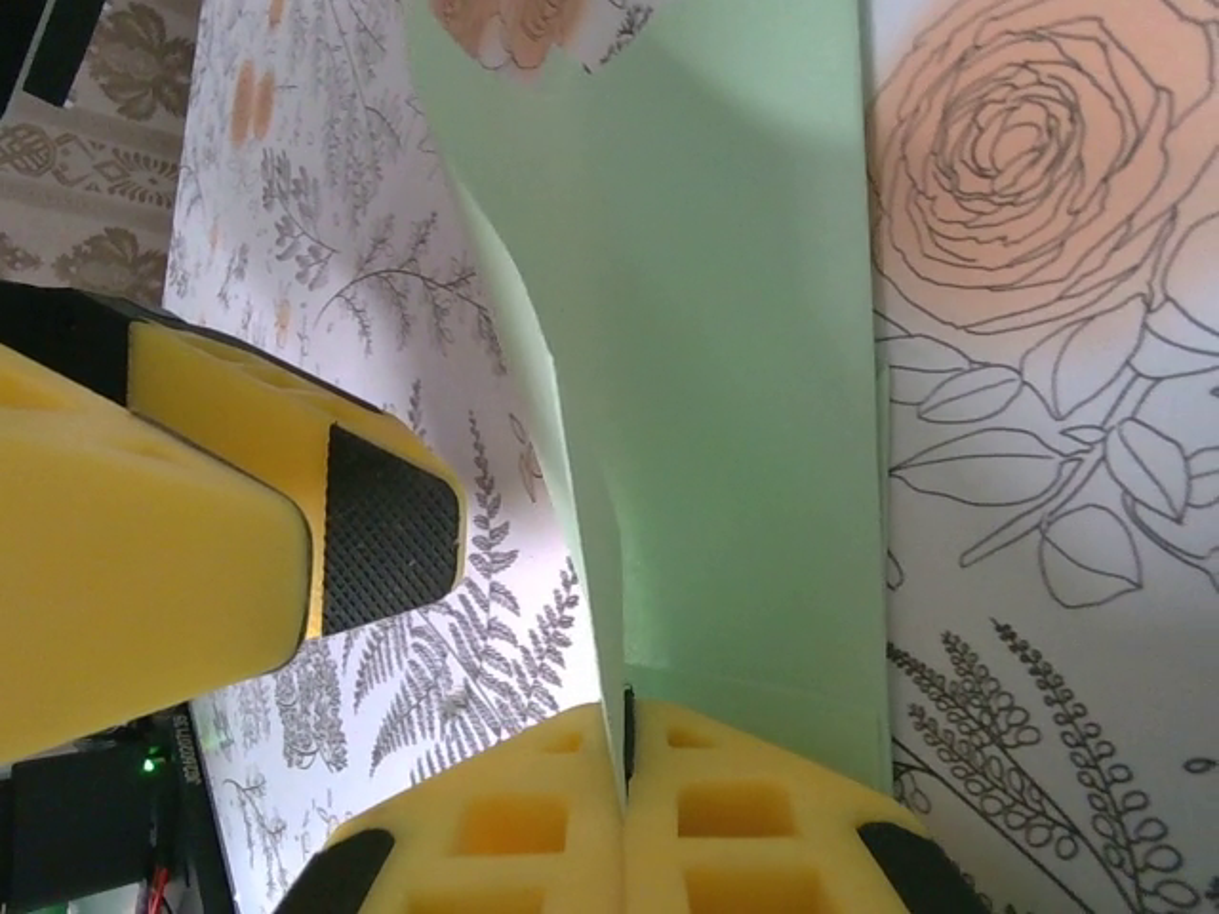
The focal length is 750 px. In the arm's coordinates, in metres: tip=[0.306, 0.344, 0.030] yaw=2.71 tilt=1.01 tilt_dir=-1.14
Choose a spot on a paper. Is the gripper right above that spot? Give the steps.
Paper: pixel (671, 195)
Spot straight below the gripper: (694, 725)
Gap right in the image ≈ 0.002 m
Gap up in the image ≈ 0.076 m
Image right, in the arm's axes = (cos(yaw), sin(yaw)) = (cos(2.71), sin(2.71)) = (-0.908, 0.418)
Image up, in the arm's axes = (-sin(yaw), cos(yaw)) = (-0.418, -0.908)
Move = gap right × image right + gap up × image up = 0.002 × (-0.908, 0.418) + 0.076 × (-0.418, -0.908) = (-0.034, -0.068) m
New position = tip + move = (0.306, 0.344) + (-0.034, -0.068) = (0.272, 0.276) m
Length of the move = √((-0.034)² + (-0.068)²) = 0.076 m
Lined up (within 0.02 m)? 0.076 ≥ 0.02, so no
